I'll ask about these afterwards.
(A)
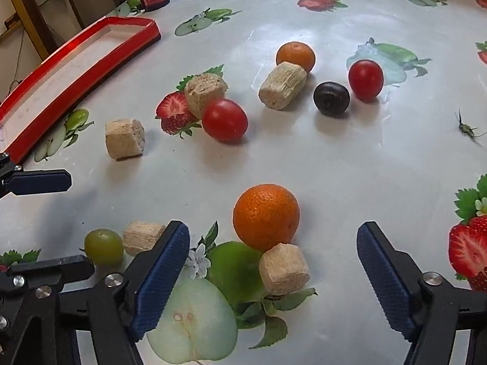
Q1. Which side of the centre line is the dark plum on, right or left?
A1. right

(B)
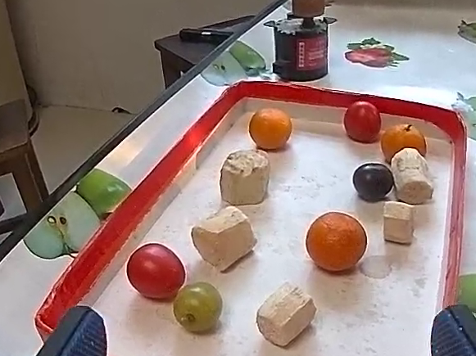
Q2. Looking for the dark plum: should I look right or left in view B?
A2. right

